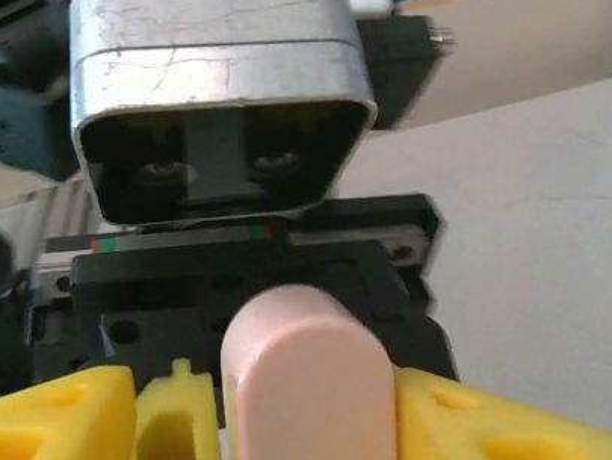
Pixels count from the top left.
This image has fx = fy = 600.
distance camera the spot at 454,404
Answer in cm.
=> Roughly 8.3 cm from the viewpoint.
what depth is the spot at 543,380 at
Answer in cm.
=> Roughly 41.1 cm.
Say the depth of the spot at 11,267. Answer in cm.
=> The depth is 43.0 cm.
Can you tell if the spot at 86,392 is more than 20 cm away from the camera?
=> No.
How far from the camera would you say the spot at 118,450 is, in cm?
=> 8.6 cm.
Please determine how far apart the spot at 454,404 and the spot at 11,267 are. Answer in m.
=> Best guess: 0.423 m.
